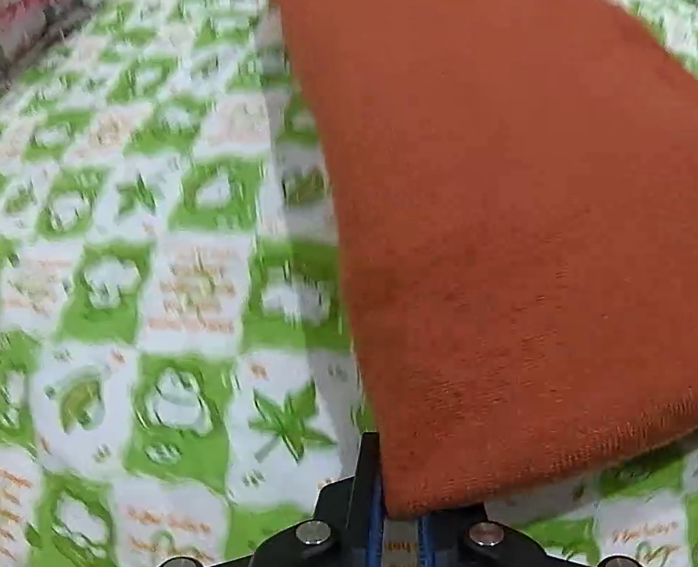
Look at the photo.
The range from the camera to pixel column 161, row 349 is 14.5 cm.
The estimated distance from pixel column 161, row 349 to pixel column 580, row 107 is 18.2 cm.
The range from the camera to pixel column 284, row 402 is 13.4 cm.
Pixel column 285, row 510 lies at a distance from pixel column 492, row 200 of about 11.0 cm.
